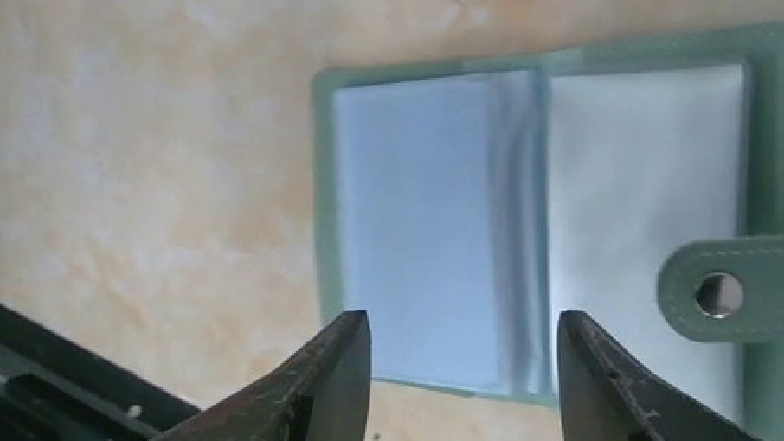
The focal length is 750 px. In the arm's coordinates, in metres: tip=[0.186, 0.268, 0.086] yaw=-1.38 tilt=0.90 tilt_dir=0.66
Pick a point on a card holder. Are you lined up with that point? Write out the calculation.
Card holder: pixel (760, 289)
Where the gripper would land if it went straight down: (579, 280)
Error right in the picture ≈ 0.053 m
Error up in the picture ≈ 0.008 m
Picture right, in the arm's axes = (cos(yaw), sin(yaw)) = (cos(-1.38), sin(-1.38)) = (0.190, -0.982)
Picture up, in the arm's axes = (-sin(yaw), cos(yaw)) = (0.982, 0.190)
Move = error right * picture right + error up * picture up = 0.053 * (0.190, -0.982) + 0.008 * (0.982, 0.190) = (0.018, -0.051) m
New position = tip + move = (0.186, 0.268) + (0.018, -0.051) = (0.204, 0.217) m
Length of the move = sqrt(0.018^2 + (-0.051)^2) = 0.054 m
Lined up (within 0.02 m)? 0.054 >= 0.02, so no
